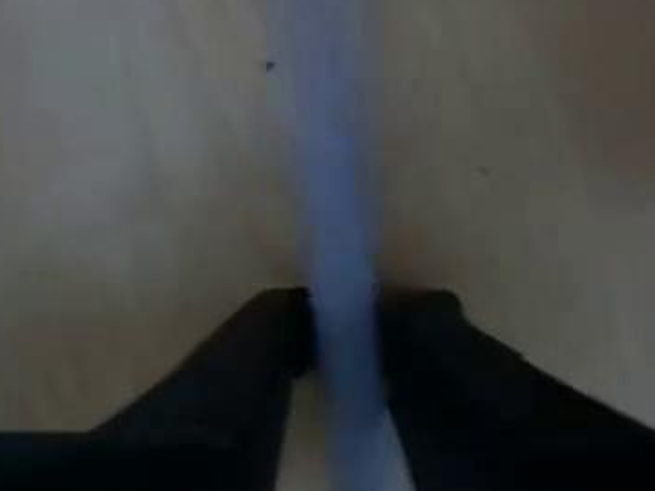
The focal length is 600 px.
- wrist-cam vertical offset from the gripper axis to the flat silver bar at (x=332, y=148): 3 cm up
